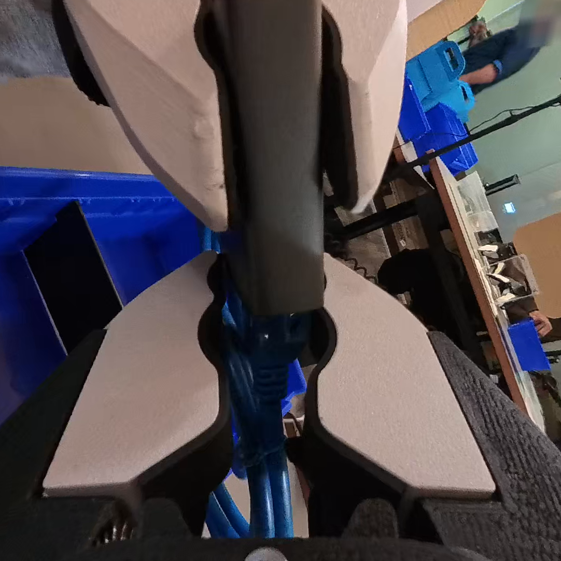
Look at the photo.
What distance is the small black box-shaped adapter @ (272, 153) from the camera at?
3 inches.
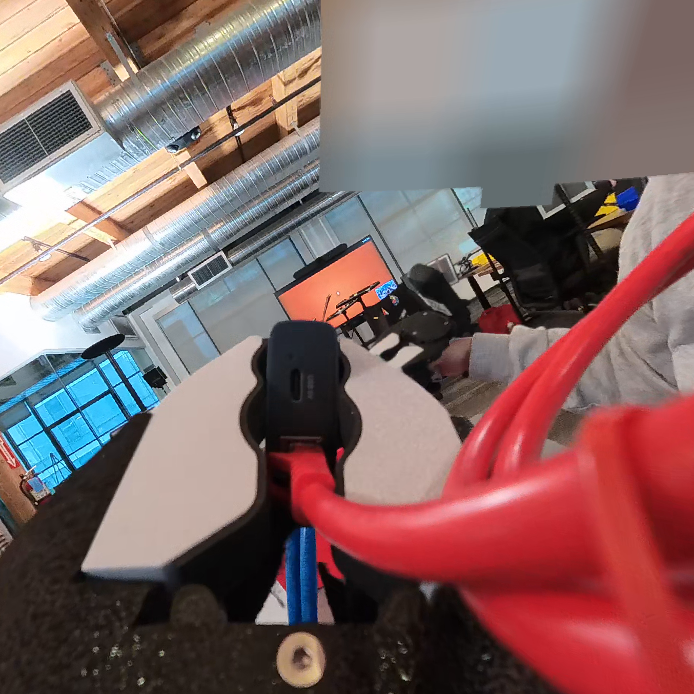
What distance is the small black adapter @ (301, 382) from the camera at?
4 inches.
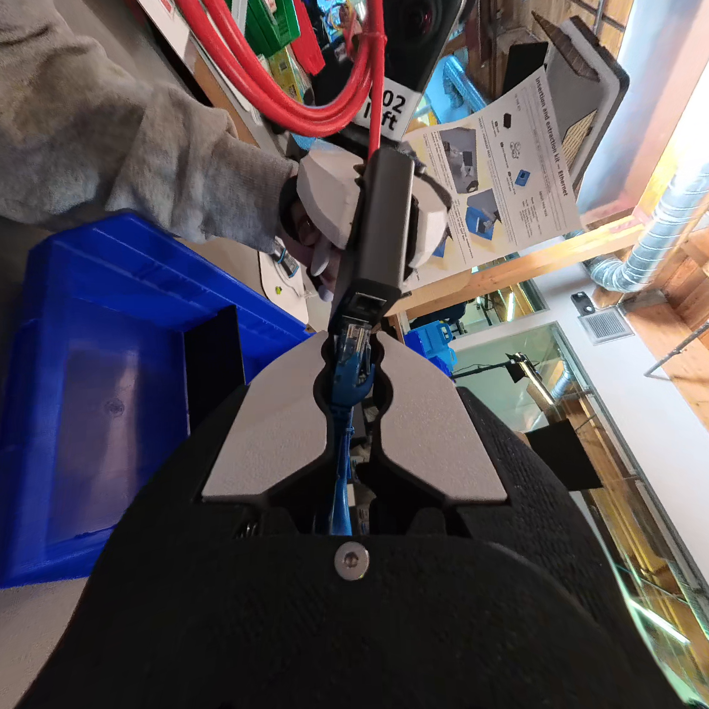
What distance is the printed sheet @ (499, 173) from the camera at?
23 inches.
